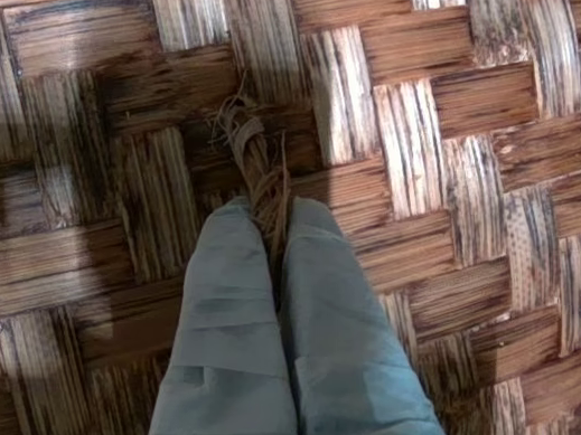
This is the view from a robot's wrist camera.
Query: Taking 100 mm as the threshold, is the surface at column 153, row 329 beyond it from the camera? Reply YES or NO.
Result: YES
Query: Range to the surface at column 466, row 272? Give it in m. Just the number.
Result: 0.159
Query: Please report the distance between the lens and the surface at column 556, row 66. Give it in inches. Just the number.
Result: 6.2
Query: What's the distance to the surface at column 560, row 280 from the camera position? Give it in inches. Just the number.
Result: 6.5
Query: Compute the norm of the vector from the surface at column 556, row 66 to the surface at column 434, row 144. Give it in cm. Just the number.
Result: 3.1
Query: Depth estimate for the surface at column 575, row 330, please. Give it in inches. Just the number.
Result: 6.6
